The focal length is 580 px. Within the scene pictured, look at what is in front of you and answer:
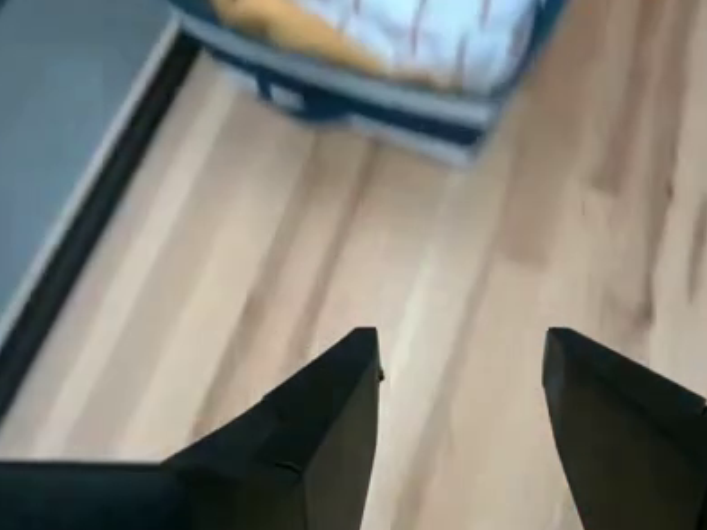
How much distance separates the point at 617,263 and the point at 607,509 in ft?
1.349

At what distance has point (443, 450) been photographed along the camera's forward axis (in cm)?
41.6

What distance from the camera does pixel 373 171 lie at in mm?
504

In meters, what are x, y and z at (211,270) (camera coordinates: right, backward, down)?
(-0.116, -0.488, 0.004)

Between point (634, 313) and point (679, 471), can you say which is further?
point (634, 313)

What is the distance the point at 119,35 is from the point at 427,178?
150.7 centimetres

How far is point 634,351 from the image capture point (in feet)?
1.390

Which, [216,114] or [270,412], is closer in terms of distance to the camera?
[270,412]

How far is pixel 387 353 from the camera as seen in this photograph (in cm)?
44.6

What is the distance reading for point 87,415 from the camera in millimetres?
457

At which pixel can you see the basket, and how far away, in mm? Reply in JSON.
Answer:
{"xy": [357, 94], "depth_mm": 423}

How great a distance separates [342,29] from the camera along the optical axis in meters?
0.440

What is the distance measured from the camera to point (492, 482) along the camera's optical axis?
1.327ft

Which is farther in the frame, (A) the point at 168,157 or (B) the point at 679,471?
(A) the point at 168,157

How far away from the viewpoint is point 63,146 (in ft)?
5.149

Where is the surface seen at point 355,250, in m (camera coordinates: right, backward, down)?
(0.002, -0.480, -0.012)

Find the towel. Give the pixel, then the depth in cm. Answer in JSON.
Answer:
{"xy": [418, 9], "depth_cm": 46.2}

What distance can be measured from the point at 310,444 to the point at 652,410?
0.042m

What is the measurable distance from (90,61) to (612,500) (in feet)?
6.095
